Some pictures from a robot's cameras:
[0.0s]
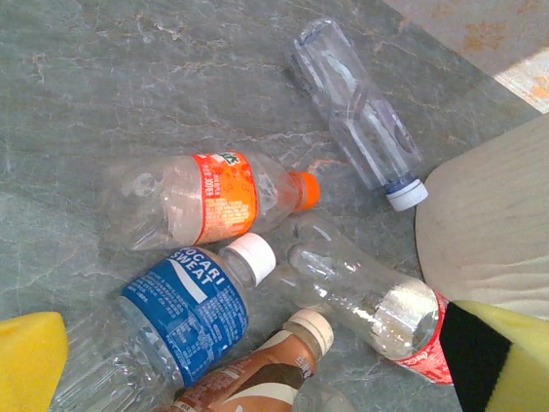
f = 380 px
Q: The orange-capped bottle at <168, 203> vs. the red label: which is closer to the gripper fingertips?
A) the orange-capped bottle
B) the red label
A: A
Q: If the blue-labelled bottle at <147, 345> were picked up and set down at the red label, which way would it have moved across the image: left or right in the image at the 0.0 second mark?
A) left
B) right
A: B
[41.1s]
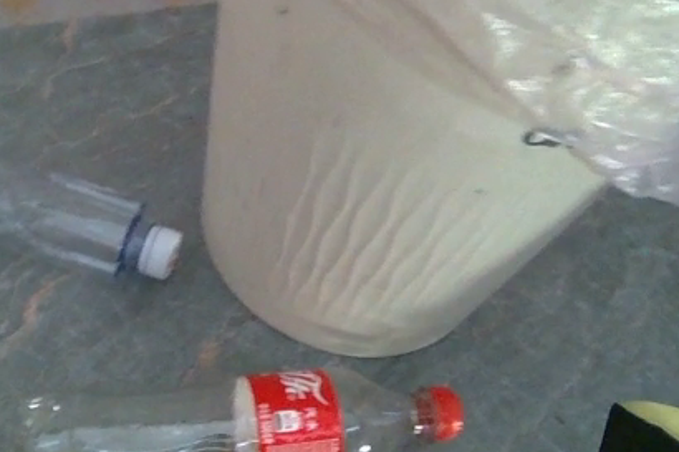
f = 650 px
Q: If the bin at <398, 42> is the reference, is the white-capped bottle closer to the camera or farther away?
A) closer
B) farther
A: B
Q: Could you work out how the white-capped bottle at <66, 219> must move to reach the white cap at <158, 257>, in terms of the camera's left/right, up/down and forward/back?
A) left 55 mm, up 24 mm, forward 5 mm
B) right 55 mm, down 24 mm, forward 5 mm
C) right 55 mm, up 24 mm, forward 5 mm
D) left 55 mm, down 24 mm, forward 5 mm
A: B
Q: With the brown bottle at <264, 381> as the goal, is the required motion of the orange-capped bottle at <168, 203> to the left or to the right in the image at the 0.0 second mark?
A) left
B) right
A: B
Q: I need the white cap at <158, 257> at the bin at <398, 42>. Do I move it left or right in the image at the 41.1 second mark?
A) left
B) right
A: B
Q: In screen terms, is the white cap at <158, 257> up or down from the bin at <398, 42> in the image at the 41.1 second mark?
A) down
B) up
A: A
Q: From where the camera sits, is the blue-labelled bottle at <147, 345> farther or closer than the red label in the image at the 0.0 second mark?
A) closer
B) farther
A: A
